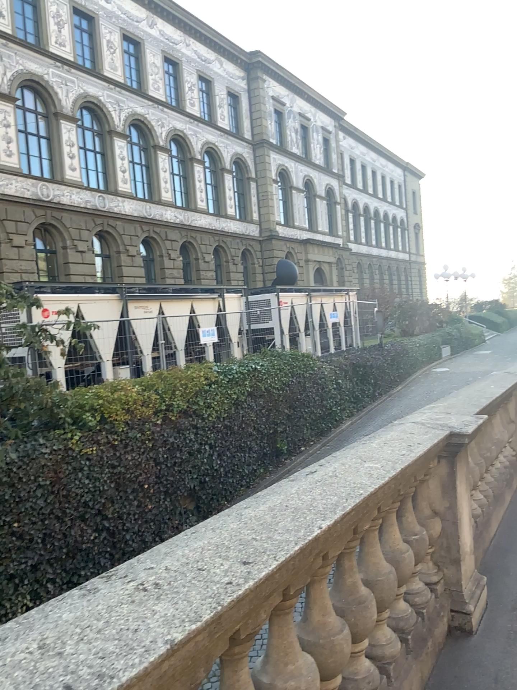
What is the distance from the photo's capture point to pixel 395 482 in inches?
98.0

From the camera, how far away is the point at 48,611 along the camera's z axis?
3.36ft

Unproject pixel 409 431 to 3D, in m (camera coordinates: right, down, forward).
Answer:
(0.72, 0.44, 2.71)

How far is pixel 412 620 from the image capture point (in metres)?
2.48

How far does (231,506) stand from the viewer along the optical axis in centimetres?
162

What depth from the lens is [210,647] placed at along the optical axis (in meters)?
1.16

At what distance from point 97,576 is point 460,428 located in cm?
221

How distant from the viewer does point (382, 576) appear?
89.1 inches

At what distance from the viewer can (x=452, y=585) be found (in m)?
2.97

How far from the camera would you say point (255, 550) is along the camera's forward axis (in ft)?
4.38

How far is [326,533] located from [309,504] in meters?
0.12

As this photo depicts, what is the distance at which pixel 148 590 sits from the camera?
1110mm

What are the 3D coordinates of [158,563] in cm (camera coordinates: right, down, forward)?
(-21, 49, 123)

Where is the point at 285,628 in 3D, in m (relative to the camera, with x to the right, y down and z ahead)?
(0.08, 0.82, 1.61)

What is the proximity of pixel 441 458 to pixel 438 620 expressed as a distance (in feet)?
2.45
